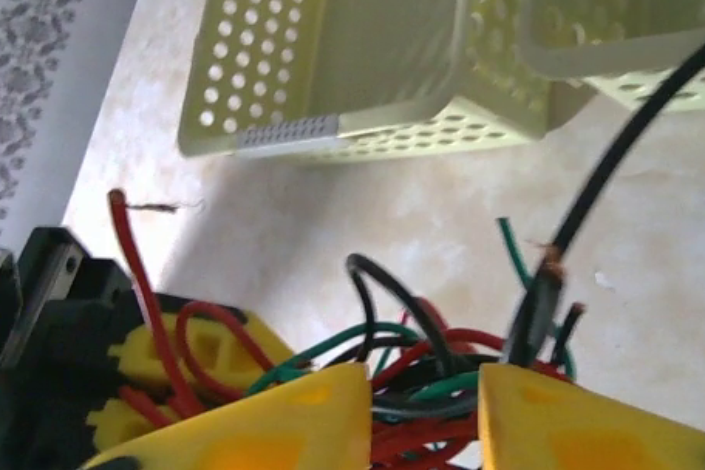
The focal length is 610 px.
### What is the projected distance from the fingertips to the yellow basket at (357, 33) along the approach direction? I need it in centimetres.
33.3 cm

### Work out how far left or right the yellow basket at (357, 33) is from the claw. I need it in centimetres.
left 4.2 cm

